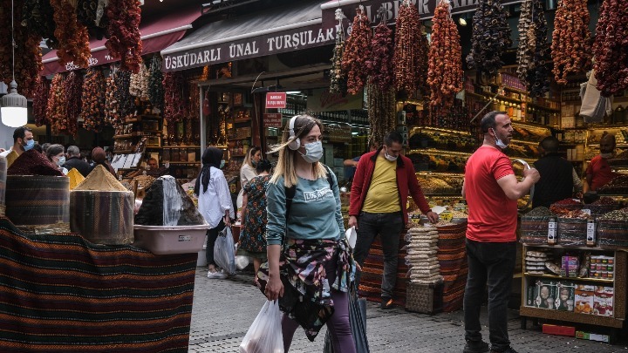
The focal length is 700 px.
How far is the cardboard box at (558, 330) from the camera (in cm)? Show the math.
Edge pixels: (541, 328), (575, 332)
Physical span ≈ 34.9 cm
Span in the image = √((575 − 541)² + (332 − 328)²) = 34 px
Depth = focal length × physical span ÷ span in the image = 700 × 34.9 ÷ 34 = 718.5 cm
